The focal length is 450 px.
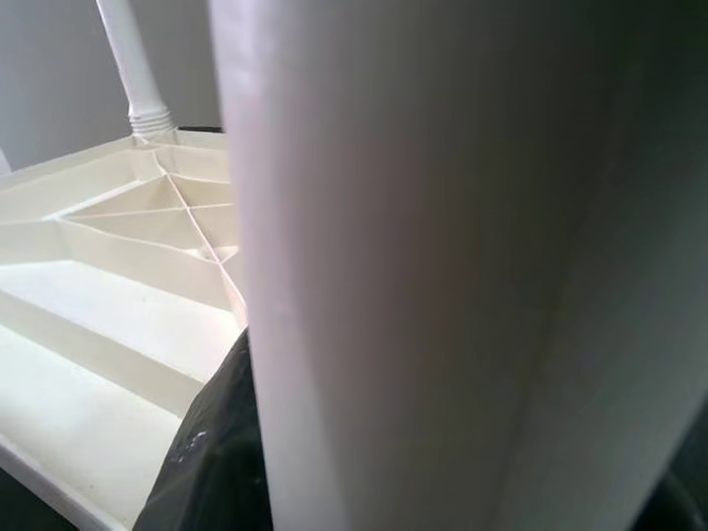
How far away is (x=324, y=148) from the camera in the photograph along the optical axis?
4.3 centimetres

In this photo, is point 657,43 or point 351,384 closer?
point 657,43

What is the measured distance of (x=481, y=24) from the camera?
36mm

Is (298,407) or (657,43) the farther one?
(298,407)

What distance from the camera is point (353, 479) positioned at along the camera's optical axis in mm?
62

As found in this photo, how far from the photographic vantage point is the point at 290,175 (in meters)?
0.046

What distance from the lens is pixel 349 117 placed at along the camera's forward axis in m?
0.041

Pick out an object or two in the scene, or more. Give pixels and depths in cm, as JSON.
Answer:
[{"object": "leg", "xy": [443, 266], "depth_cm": 4.9}]

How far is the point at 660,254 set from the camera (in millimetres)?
51

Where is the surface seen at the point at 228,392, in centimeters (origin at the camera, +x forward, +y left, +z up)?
(6.2, 1.8, -1.8)

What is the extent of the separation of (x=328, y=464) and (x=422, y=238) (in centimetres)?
3.6

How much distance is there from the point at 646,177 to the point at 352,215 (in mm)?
29

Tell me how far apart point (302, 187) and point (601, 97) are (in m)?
0.028

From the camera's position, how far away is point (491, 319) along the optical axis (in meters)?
0.051

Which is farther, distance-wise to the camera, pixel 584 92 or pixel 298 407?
pixel 298 407

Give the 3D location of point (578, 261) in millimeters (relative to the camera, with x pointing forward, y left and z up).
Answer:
(49, -25, 0)

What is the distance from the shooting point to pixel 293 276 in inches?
2.04
